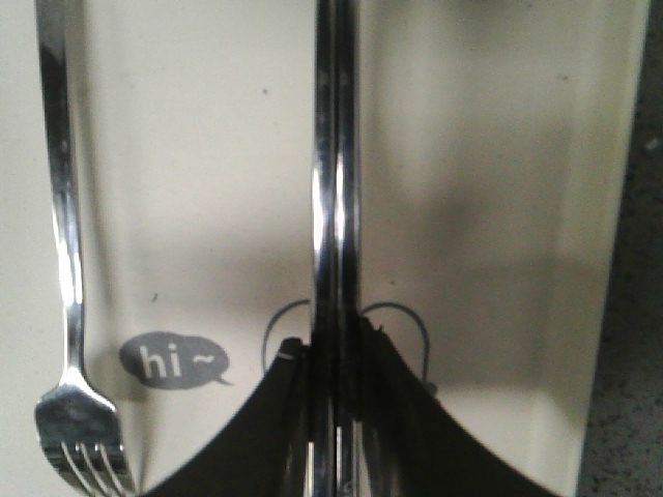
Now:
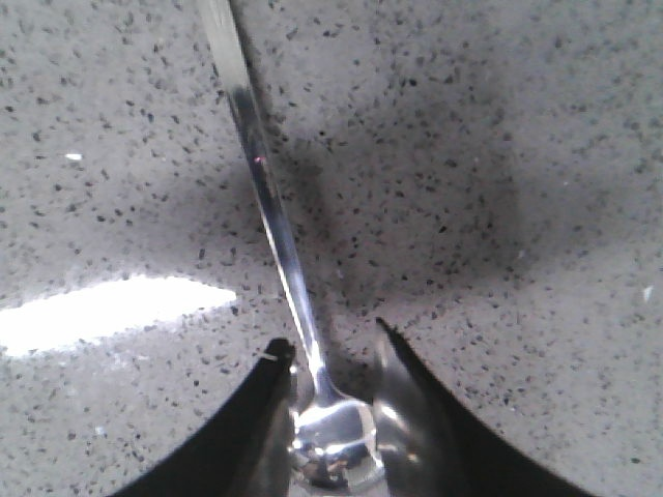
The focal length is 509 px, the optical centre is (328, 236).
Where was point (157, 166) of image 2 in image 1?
out of view
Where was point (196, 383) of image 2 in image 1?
out of view
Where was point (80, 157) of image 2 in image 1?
out of view
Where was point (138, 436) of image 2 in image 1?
out of view
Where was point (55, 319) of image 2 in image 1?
out of view
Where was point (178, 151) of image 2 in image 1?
out of view
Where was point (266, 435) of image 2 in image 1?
on the gripper
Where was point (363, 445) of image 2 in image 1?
out of view
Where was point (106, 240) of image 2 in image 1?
out of view
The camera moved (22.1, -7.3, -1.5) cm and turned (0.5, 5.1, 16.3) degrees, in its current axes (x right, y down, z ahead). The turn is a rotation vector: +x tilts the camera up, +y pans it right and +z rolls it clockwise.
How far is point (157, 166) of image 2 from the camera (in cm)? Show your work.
Match in image 1: out of view, so can't triangulate
Depth ≈ 15.1 cm
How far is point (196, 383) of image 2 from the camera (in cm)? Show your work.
Match in image 1: out of view, so can't triangulate
Depth ≈ 16.6 cm
